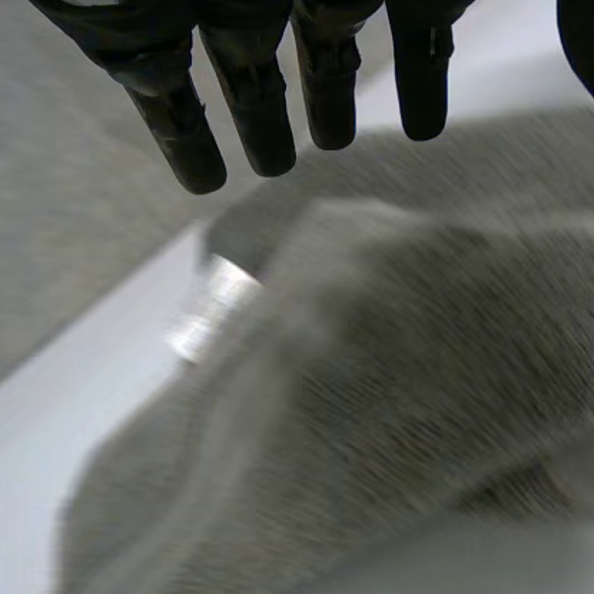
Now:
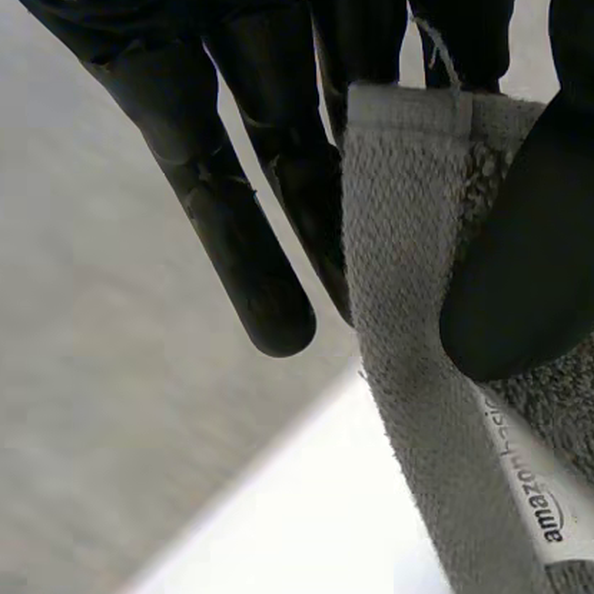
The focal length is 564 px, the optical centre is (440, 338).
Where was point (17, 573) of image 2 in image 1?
out of view
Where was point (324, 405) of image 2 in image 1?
[28, 369]
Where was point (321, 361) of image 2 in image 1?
[25, 317]
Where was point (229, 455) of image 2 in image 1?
out of view
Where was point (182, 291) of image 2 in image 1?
out of view
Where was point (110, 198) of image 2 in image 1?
out of view
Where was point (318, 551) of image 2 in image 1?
out of view
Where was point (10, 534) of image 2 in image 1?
out of view
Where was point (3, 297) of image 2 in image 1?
out of view
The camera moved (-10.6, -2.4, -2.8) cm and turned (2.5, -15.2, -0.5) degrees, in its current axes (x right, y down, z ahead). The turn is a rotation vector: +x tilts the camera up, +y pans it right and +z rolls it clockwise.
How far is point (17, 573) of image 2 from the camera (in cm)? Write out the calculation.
Same point in image 1: out of view, so can't triangulate
Depth by eye ≈ 54.0 cm
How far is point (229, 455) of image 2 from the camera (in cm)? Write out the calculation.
Same point in image 1: out of view, so can't triangulate
Depth by eye ≈ 61.2 cm
